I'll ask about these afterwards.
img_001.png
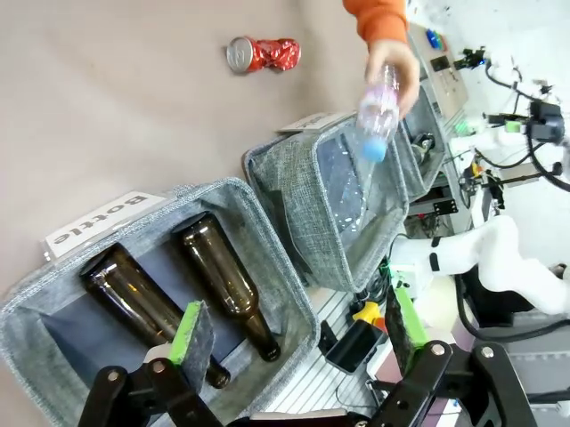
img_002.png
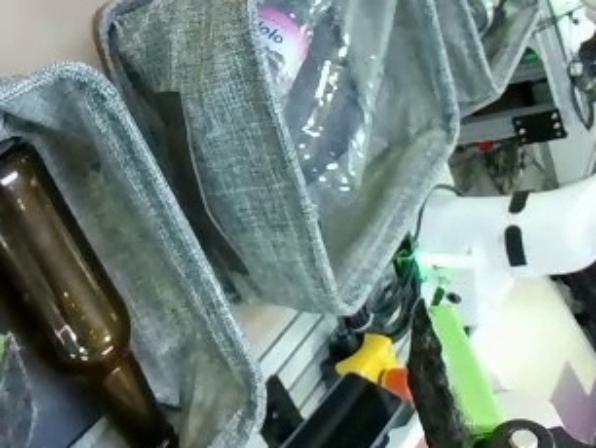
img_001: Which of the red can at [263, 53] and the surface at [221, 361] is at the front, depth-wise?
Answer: The surface at [221, 361]
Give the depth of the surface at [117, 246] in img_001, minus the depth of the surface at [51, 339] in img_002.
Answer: -77 millimeters
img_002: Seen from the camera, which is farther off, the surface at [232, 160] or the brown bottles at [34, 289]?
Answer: The surface at [232, 160]
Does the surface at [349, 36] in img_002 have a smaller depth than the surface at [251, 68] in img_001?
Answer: No
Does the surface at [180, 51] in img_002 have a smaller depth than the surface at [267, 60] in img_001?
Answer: Yes
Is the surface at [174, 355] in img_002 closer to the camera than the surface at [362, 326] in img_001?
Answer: Yes
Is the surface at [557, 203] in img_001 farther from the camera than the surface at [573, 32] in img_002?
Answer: Yes
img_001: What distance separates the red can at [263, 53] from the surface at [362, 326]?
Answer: About 602 millimeters
